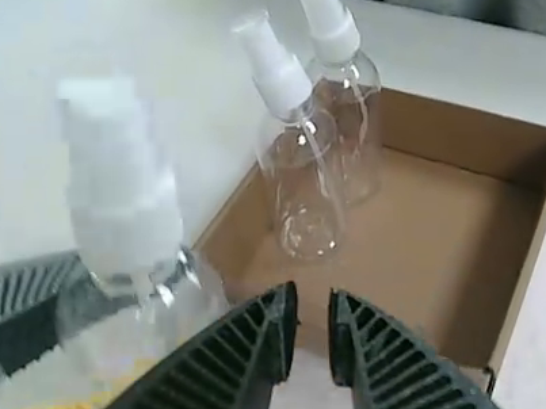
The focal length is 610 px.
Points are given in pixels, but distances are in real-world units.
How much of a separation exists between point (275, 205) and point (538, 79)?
234 mm

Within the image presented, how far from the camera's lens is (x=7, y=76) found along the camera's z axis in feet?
1.67

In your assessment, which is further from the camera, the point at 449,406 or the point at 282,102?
the point at 282,102

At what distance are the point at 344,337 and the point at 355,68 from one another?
9.64 inches

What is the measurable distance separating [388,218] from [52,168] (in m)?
0.23

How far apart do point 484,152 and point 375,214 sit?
79 millimetres

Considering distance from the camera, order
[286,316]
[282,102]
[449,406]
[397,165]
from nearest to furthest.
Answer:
[449,406]
[286,316]
[282,102]
[397,165]

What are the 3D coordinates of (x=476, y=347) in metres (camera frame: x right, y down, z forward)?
(0.109, 0.077, 0.318)

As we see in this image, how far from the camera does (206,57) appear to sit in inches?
20.09

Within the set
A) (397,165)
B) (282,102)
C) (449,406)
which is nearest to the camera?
(449,406)

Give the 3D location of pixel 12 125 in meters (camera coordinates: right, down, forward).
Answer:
(-0.188, -0.058, 0.470)

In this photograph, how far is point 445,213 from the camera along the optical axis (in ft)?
1.23

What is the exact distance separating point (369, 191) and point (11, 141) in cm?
25.7

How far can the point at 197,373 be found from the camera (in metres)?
0.10

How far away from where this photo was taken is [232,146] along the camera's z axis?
0.44 m

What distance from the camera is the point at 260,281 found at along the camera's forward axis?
14.17 inches

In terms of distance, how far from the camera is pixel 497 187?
37.9 cm

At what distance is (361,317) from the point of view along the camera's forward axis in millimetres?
124

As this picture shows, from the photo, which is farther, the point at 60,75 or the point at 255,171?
the point at 60,75

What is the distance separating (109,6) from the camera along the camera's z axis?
0.57 m

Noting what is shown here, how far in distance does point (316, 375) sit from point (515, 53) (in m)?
0.31

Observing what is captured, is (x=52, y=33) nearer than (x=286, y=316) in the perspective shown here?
No

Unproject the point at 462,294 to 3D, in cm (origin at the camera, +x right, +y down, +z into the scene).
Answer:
(10.7, 5.1, 33.7)
